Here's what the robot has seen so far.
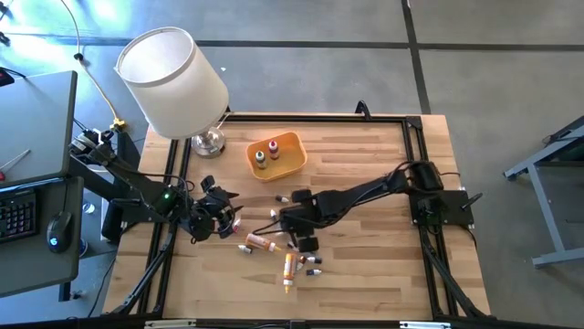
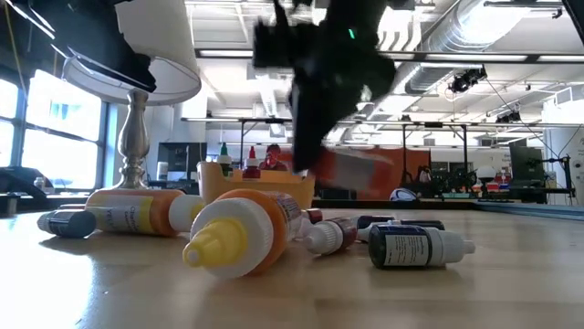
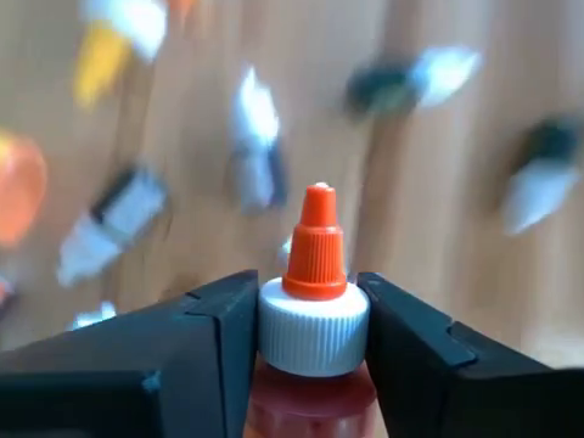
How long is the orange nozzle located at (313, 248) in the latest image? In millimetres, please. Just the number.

26

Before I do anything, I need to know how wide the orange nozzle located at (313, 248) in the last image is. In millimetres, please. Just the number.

12

